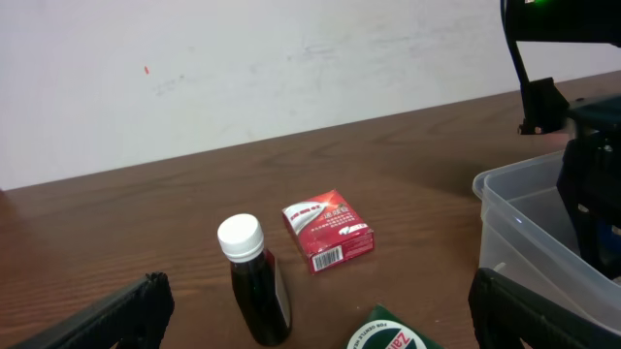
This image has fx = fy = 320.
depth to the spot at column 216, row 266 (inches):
13.6
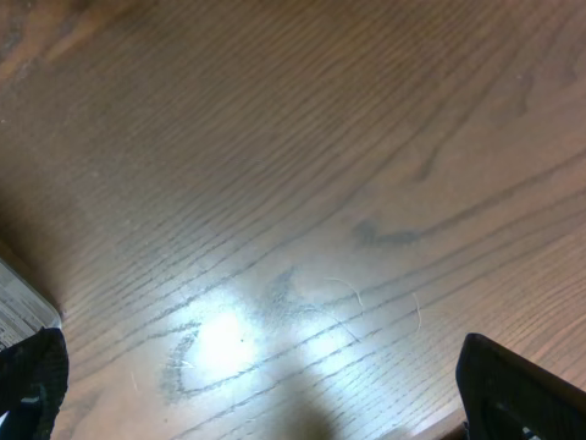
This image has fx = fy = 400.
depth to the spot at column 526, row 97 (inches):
10.1
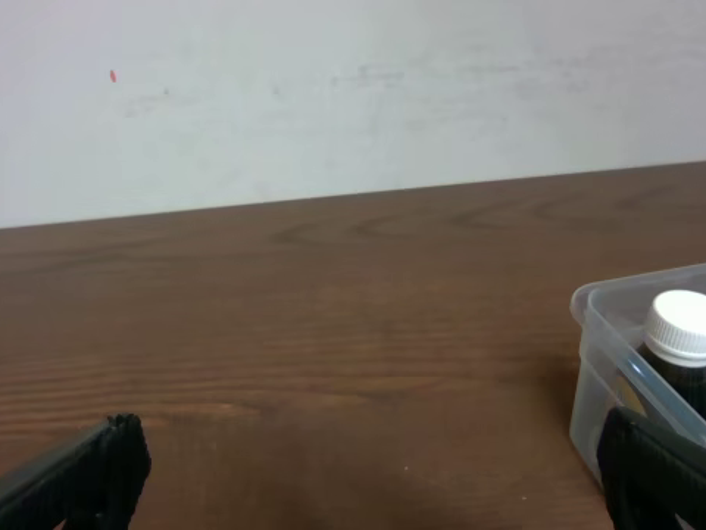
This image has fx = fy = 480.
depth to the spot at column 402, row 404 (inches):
12.5
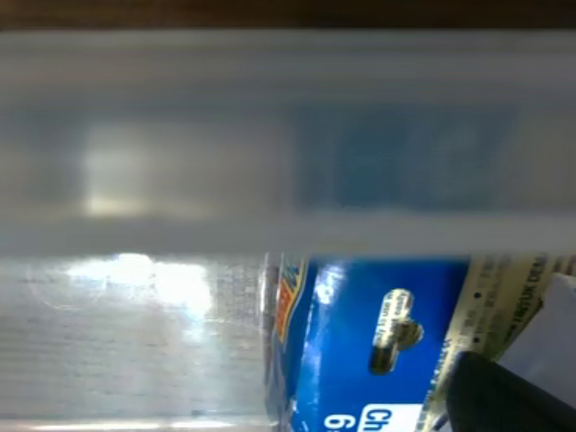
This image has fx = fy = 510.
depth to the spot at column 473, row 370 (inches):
3.7
